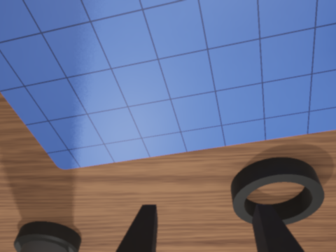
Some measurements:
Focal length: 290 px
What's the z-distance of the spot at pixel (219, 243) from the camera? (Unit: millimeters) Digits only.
439

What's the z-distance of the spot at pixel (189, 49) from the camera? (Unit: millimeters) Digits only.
231

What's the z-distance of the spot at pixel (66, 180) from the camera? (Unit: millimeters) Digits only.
355

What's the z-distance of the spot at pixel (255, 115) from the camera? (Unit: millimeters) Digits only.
271

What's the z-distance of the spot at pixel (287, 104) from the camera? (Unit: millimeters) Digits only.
261

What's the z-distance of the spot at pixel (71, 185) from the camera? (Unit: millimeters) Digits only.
361

